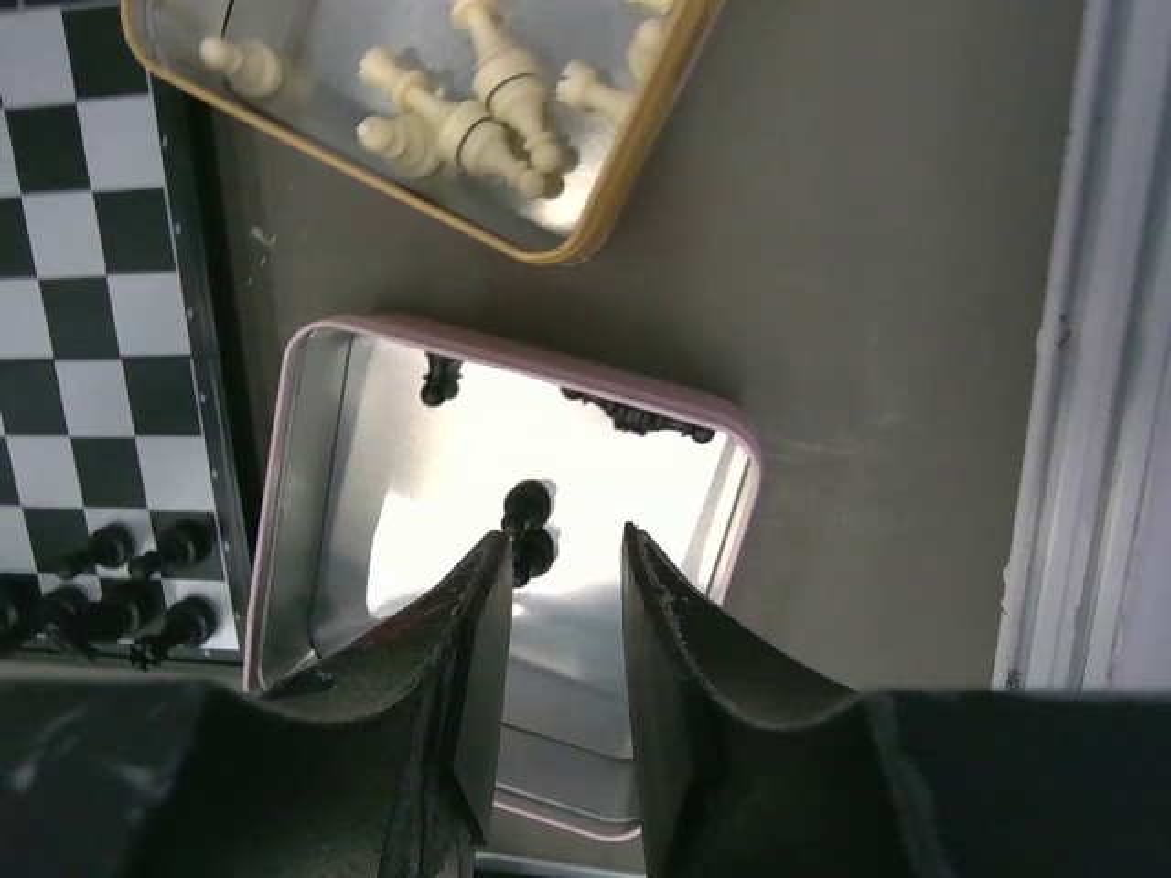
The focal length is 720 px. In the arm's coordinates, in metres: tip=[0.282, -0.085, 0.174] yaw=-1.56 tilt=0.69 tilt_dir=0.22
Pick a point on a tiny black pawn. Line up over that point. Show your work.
Tiny black pawn: at (535, 549)
Where the gripper would land: (630, 425)
Offset right in the picture: about -0.042 m
Offset up in the picture: about -0.057 m
Picture right, in the arm's axes = (cos(yaw), sin(yaw)) = (cos(-1.56), sin(-1.56)) = (0.011, -1.000)
Picture up, in the arm's axes = (-sin(yaw), cos(yaw)) = (1.000, 0.011)
Move = offset right * picture right + offset up * picture up = -0.042 * (0.011, -1.000) + (-0.057) * (1.000, 0.011) = (-0.057, 0.041) m
Target = tip + move = (0.282, -0.085) + (-0.057, 0.041) = (0.225, -0.044) m
Distance to move = sqrt((-0.057)^2 + 0.041^2) = 0.070 m
Lined up before the move (within 0.02 m)? 0.070 >= 0.02, so no
